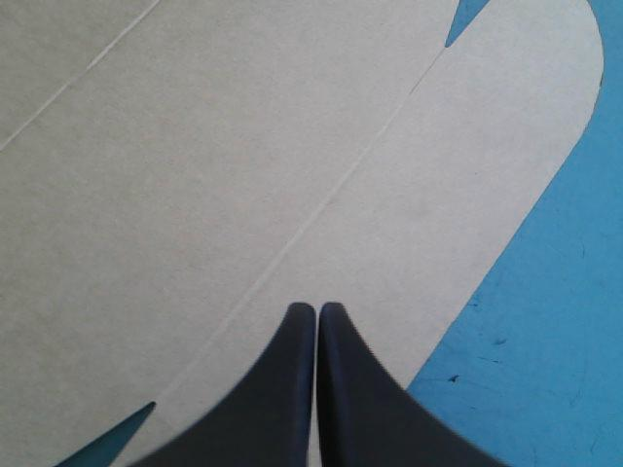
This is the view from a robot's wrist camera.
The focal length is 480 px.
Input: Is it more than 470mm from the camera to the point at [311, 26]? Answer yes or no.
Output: No
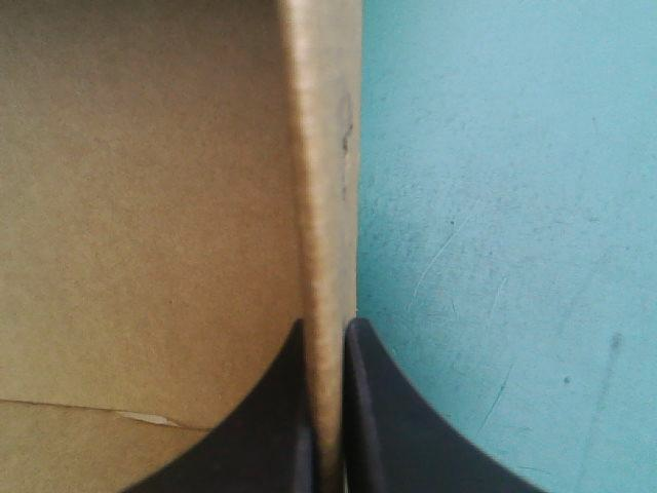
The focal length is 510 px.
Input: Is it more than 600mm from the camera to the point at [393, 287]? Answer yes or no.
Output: No
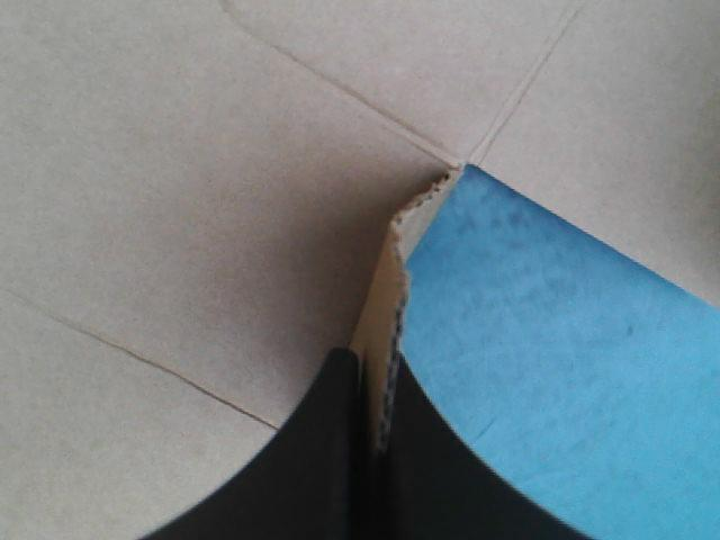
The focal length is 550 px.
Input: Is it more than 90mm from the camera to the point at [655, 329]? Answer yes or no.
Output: Yes
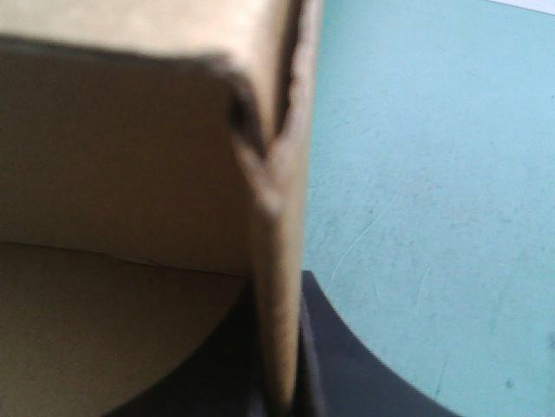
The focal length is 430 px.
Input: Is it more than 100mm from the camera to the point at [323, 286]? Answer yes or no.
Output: Yes
